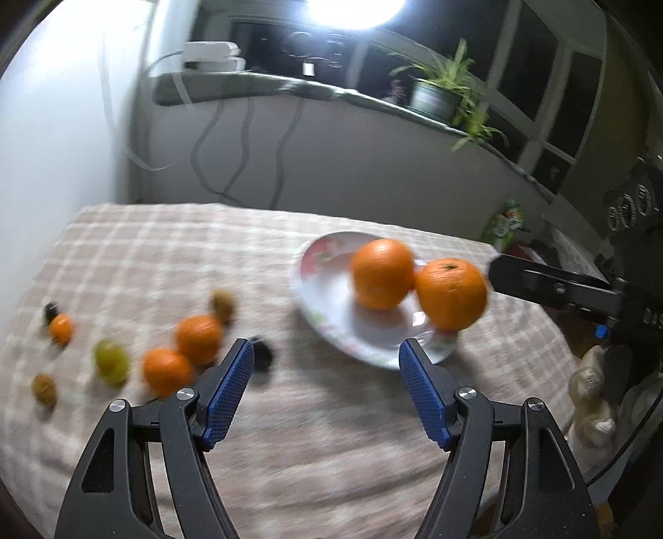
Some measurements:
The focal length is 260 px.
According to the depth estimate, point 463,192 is 726mm from the camera.
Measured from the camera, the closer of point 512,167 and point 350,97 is point 350,97.
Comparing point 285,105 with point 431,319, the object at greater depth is point 285,105.
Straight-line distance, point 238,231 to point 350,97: 424mm.
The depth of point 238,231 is 303mm.
